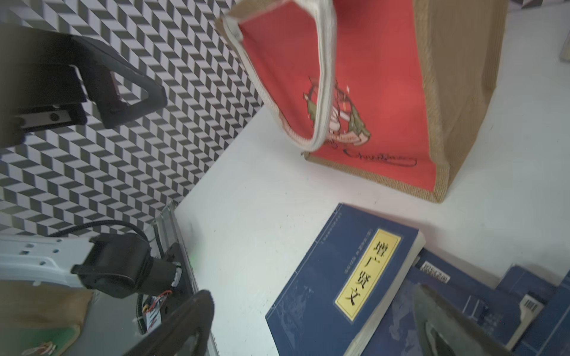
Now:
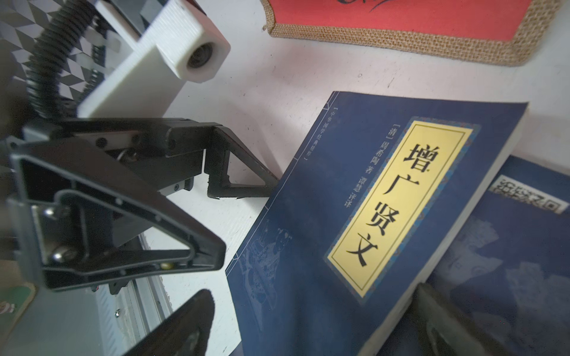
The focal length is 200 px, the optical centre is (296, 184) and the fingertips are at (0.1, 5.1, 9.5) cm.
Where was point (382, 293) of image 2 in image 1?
[361, 318]
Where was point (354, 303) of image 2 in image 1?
[348, 324]
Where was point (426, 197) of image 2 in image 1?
[382, 269]
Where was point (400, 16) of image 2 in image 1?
[380, 168]
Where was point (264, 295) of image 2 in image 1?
[296, 328]
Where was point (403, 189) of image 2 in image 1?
[372, 264]
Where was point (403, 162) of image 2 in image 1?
[373, 250]
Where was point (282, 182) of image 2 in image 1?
[307, 256]
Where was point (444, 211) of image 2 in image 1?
[391, 278]
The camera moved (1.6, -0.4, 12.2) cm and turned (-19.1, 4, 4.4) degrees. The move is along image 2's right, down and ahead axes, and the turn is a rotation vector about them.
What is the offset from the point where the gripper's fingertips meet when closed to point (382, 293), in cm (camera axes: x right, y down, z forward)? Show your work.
In image 1: (361, 318)
Lens distortion: small, but non-square pixels can throw off triangulation
Depth ≈ 9.3 cm
Right of the camera ≈ 4.0 cm
Down from the camera ≈ 4.7 cm
Offset = (right, down, depth) - fingertips = (4.0, 4.7, 9.3) - (0.1, 5.1, 9.5) = (3.9, -0.4, -0.2) cm
Between the fingers? maybe
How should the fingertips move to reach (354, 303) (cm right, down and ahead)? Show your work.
In image 1: (348, 324)
Lens distortion: small, but non-square pixels can throw off triangulation
Depth ≈ 9.9 cm
Right of the camera ≈ 2.9 cm
Down from the camera ≈ 5.5 cm
Offset = (right, down, depth) - fingertips = (2.9, 5.5, 9.9) - (0.1, 5.1, 9.5) = (2.8, 0.4, 0.4) cm
Between the fingers? maybe
